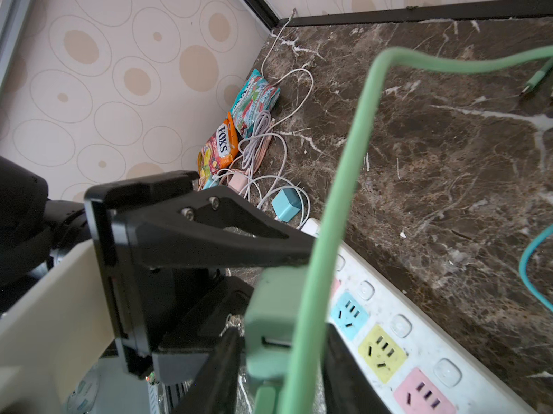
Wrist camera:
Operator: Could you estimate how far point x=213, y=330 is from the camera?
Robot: 0.128 m
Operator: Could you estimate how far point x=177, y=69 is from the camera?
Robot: 0.612 m
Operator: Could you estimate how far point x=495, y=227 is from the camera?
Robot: 0.205 m
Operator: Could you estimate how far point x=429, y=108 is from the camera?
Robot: 0.274 m
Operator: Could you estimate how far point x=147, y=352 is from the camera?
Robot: 0.116 m
